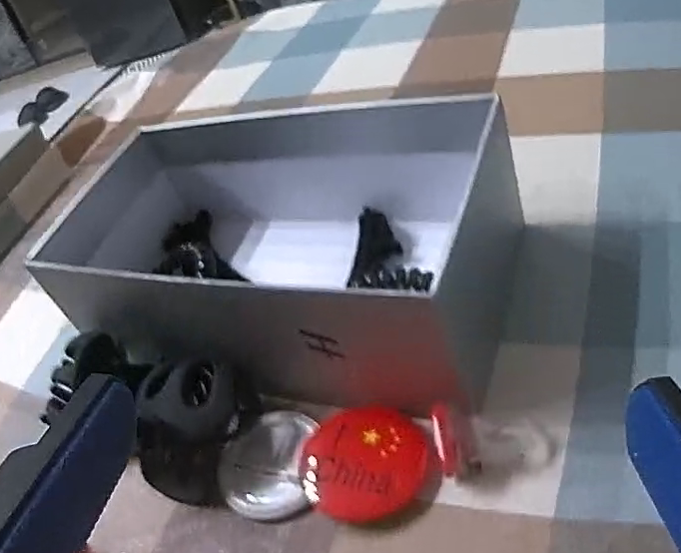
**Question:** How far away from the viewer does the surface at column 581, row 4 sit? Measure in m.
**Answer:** 0.375 m

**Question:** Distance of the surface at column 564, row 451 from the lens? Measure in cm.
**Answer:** 17.6 cm

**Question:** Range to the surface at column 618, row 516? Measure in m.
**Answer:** 0.155 m

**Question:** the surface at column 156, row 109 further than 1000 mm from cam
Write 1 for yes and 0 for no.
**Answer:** 0

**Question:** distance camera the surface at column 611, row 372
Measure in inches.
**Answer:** 7.4 in

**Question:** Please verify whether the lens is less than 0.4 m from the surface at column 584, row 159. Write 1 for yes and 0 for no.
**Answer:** 1

